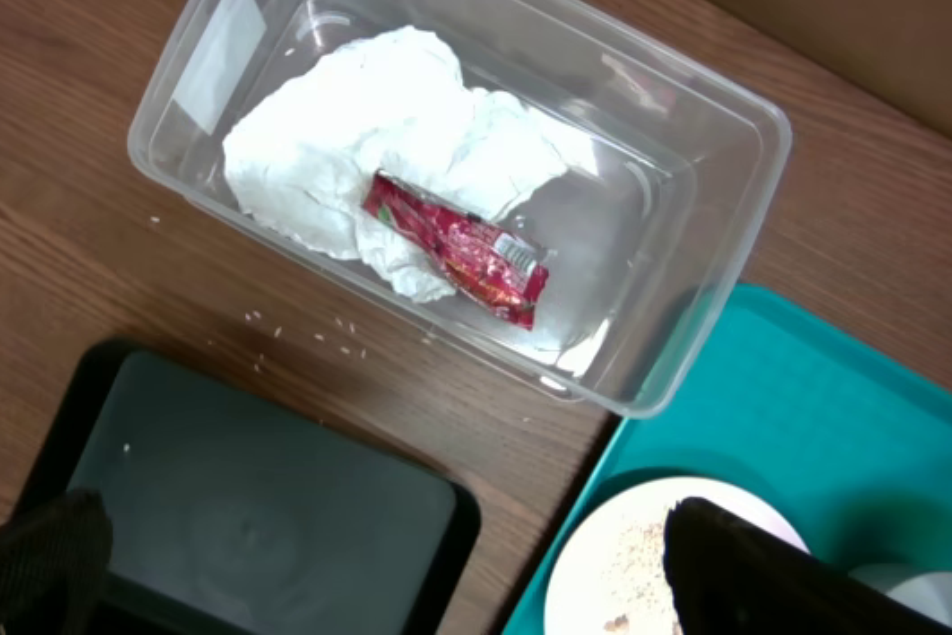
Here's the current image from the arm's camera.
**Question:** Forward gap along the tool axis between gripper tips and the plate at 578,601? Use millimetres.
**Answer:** Moving straight along its axis, the tool tip reaches the level of the plate at 578,601 after 196 millimetres.

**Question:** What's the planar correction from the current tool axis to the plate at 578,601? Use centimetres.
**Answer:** The in-plane displacement from the gripper axis to the plate at 578,601 amounts to 12.5 centimetres to the right and 27.5 centimetres down.

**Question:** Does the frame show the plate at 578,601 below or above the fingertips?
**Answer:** The plate at 578,601 appears below the fingertips in the frame.

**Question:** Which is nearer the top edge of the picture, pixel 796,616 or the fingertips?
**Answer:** The fingertips are closer to the top edge than pixel 796,616.

